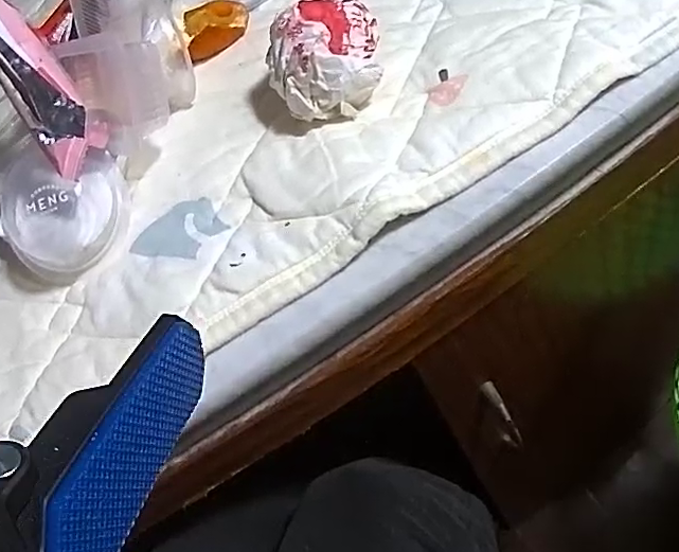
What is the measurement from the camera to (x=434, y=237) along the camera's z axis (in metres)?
0.26

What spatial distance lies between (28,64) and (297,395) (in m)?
0.18

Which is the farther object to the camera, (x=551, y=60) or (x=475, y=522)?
(x=475, y=522)

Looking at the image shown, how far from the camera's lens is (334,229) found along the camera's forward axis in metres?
0.27

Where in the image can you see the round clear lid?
(59, 209)

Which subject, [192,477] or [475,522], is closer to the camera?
[192,477]

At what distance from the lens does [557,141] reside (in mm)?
265

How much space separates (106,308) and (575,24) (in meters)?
0.26

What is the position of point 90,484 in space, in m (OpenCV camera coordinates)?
(-0.035, 0.030, 0.082)

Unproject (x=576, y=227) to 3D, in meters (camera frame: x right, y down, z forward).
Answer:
(0.116, -0.022, 0.306)

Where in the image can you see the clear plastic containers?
[123, 64]

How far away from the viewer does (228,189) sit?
30.2 centimetres

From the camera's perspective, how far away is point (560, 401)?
47.6cm

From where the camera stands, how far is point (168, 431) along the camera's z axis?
109 millimetres

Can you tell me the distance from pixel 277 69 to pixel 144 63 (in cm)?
6.9

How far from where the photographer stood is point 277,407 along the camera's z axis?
0.890ft

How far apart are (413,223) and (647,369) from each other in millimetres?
402

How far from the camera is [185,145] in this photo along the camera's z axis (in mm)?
333
